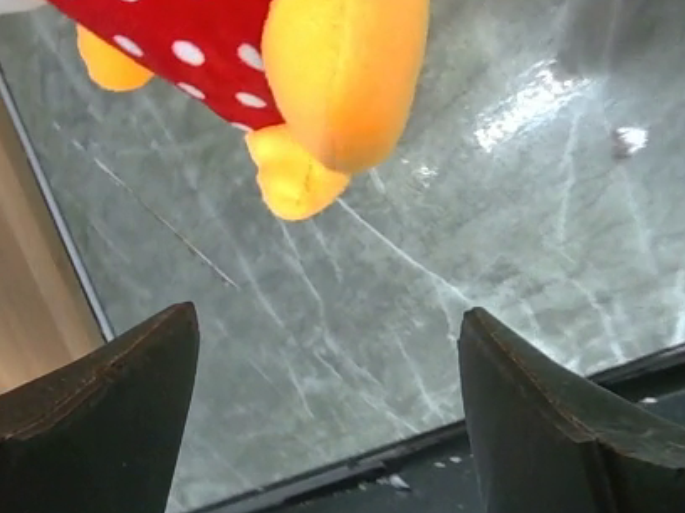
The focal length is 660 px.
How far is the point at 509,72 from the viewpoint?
7.26 inches

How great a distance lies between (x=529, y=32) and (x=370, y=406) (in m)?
0.193

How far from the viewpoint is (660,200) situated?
190mm

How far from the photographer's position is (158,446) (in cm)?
12.1

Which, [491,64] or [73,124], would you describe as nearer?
[491,64]

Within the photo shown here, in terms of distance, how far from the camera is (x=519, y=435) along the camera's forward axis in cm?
9.4

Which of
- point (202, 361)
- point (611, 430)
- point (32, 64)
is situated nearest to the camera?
point (611, 430)

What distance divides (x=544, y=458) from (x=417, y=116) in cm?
14.0

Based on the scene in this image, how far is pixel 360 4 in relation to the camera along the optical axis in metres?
0.113

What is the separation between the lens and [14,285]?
13.67 inches

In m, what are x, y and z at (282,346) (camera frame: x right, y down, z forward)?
(-0.028, 0.042, 0.308)

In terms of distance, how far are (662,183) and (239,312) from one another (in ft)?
0.618

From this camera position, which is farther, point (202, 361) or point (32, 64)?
point (202, 361)

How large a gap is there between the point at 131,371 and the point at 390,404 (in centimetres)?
21.2

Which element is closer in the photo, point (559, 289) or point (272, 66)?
point (272, 66)

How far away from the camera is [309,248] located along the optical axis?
261mm

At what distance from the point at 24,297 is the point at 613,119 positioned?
0.996 ft

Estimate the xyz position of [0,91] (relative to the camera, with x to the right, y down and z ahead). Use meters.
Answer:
(-0.141, -0.068, 0.270)

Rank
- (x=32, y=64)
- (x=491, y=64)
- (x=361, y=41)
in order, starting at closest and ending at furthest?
(x=361, y=41)
(x=491, y=64)
(x=32, y=64)

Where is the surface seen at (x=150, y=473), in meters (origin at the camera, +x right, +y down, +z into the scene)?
(-0.033, 0.038, 0.115)

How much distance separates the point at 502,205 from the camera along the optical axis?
0.213m

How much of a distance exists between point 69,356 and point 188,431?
84mm

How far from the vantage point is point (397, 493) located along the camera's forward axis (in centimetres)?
34.8
